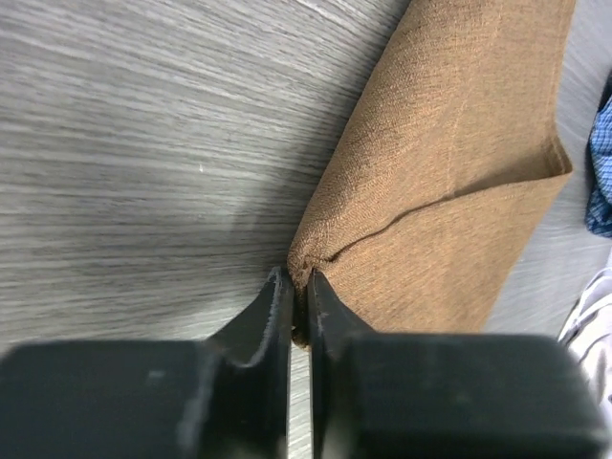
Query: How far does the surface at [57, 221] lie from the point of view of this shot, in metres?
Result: 0.11 metres
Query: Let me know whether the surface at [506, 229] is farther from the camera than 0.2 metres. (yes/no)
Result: yes
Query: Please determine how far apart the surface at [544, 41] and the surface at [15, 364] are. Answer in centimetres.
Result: 34 centimetres
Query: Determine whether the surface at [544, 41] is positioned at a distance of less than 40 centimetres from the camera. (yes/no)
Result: yes
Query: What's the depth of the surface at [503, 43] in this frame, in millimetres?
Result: 233 millimetres
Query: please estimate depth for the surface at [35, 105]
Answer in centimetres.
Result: 10 centimetres
